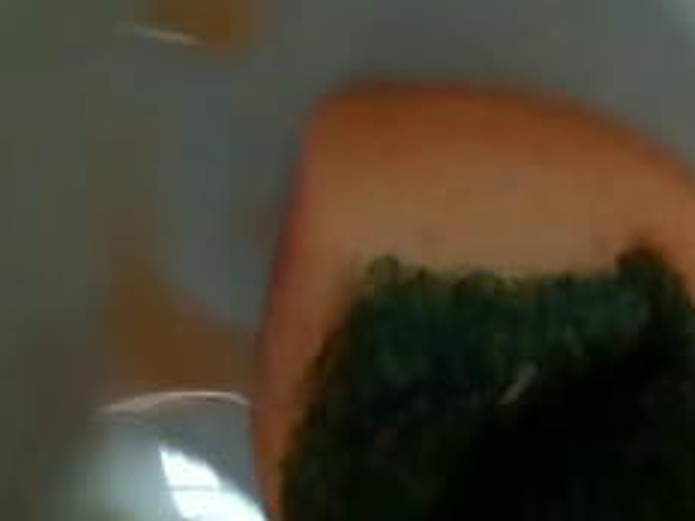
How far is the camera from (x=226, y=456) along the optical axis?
0.331 feet

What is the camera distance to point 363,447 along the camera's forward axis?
0.080 meters

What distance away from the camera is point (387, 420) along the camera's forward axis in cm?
8.0

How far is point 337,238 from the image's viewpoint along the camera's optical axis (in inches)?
3.27

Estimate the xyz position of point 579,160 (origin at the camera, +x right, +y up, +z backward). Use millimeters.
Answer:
(21, 9, -86)

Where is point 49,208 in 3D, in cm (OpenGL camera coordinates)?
(-2.7, 0.5, -8.9)

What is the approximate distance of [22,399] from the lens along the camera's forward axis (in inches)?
3.80

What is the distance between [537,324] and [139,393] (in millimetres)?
41

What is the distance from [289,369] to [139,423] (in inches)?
0.85

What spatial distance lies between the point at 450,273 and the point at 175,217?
0.089ft

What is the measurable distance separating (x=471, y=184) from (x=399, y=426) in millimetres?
21

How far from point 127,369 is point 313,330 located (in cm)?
2.3

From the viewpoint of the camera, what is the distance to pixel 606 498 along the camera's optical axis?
84mm

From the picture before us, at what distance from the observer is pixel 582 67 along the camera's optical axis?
0.086 m

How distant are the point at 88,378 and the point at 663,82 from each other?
2.43 inches

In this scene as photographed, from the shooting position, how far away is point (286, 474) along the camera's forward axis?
86 millimetres

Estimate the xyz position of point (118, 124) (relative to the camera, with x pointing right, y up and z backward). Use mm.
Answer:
(-20, 12, -86)

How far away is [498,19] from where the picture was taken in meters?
0.083
